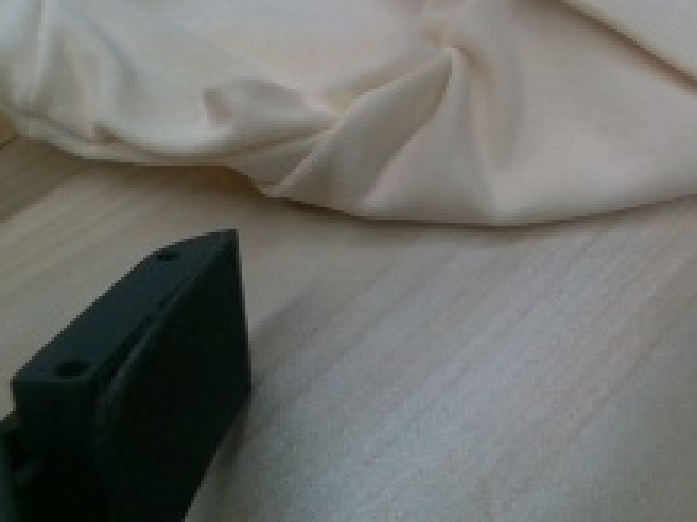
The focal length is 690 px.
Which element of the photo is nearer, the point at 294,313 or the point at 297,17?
the point at 294,313

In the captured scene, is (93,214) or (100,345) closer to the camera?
(100,345)

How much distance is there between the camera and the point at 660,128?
0.110 metres

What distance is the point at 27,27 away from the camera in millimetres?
120

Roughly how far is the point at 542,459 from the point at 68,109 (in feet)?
0.299

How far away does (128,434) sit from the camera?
0.211 feet

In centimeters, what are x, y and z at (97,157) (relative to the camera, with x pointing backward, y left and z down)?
(-11.9, 4.1, -1.7)

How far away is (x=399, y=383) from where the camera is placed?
0.100 meters

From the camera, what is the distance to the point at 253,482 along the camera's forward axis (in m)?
0.095

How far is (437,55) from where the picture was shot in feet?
0.373

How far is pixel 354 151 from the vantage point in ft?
0.357

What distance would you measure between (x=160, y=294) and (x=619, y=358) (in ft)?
0.212

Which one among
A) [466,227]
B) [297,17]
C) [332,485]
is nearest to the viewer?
[332,485]

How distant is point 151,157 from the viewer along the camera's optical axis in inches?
4.47

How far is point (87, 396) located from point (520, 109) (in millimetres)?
83

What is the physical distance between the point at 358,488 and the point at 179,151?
57 mm

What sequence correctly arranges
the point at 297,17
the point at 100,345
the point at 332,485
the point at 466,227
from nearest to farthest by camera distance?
the point at 100,345, the point at 332,485, the point at 466,227, the point at 297,17

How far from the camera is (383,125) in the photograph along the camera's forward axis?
0.109 metres

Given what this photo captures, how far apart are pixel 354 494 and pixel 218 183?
6.0 cm

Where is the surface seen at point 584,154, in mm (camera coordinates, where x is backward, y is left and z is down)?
(-112, -40, -18)

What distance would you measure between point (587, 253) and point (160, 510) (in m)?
0.073

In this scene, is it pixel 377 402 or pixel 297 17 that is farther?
pixel 297 17

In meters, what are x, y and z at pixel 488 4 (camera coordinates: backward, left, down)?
(-0.118, -0.025, -0.045)
